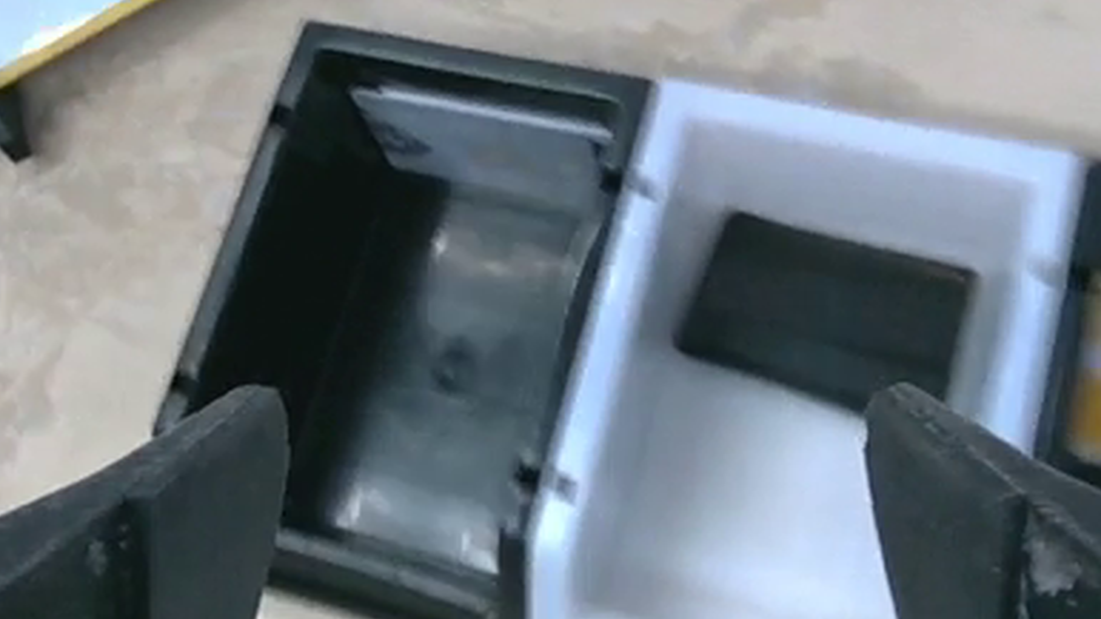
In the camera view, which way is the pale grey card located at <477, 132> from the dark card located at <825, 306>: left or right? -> left
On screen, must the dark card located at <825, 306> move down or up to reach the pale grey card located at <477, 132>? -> up
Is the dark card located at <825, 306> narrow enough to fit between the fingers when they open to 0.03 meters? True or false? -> False
